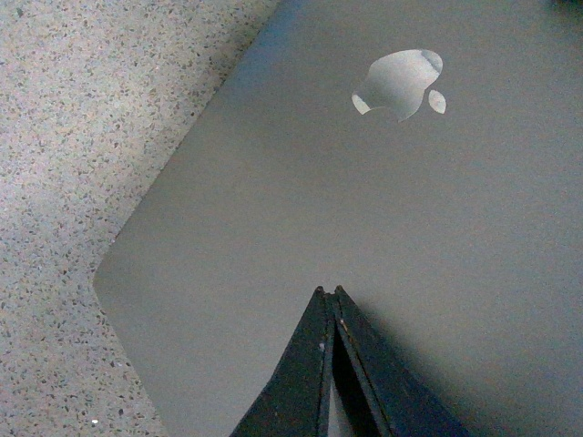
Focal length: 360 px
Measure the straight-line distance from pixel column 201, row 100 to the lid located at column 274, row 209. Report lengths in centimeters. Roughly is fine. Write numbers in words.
twelve centimetres
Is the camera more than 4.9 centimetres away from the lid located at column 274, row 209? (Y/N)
Y
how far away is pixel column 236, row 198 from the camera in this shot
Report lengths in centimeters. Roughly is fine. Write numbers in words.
fourteen centimetres
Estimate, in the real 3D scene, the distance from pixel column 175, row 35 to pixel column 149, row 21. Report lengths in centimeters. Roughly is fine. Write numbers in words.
two centimetres
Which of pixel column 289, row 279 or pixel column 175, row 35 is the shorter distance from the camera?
pixel column 289, row 279
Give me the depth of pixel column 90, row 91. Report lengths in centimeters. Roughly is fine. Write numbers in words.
twenty-two centimetres
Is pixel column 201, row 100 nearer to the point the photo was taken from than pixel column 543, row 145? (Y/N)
N
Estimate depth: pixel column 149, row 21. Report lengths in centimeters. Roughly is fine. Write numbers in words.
twenty-three centimetres
